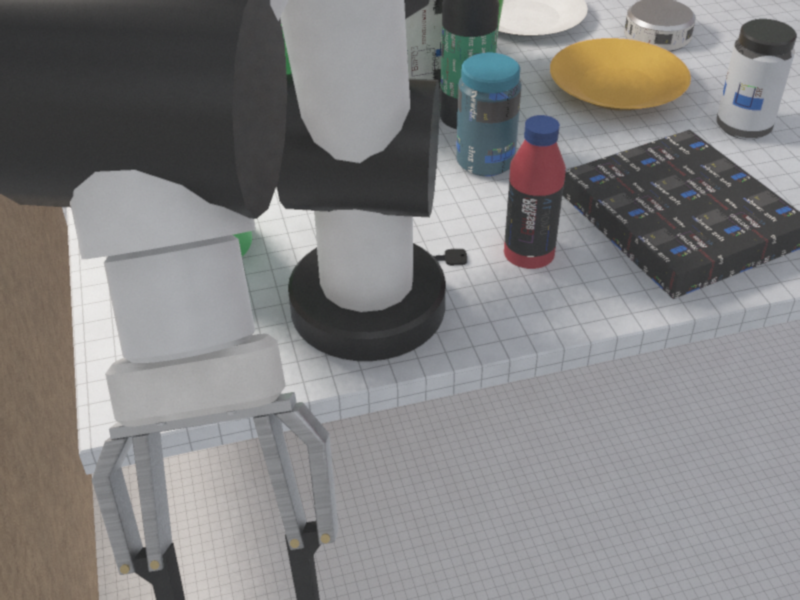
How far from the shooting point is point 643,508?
5.058 ft

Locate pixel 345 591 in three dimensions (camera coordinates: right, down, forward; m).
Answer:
(-0.080, 0.427, 1.440)

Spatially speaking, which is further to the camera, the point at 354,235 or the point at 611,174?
the point at 611,174

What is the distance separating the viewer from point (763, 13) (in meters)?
1.309

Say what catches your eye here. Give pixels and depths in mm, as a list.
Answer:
- bottle [535, 195]: 874 mm

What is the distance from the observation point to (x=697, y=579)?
1449mm

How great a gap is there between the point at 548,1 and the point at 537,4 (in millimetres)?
16

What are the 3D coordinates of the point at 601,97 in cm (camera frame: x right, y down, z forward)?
(23.6, -23.7, 115.0)

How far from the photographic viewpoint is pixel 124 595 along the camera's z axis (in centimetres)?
143.9

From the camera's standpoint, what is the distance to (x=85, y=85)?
0.410 m

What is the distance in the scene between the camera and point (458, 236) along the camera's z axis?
97.0cm

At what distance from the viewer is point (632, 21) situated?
1.231 metres

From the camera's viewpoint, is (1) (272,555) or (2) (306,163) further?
(1) (272,555)

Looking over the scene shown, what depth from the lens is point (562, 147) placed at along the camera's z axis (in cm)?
108.2

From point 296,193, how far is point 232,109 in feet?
1.132

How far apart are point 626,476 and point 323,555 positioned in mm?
502

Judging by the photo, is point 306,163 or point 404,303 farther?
point 404,303

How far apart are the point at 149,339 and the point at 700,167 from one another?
0.712 m
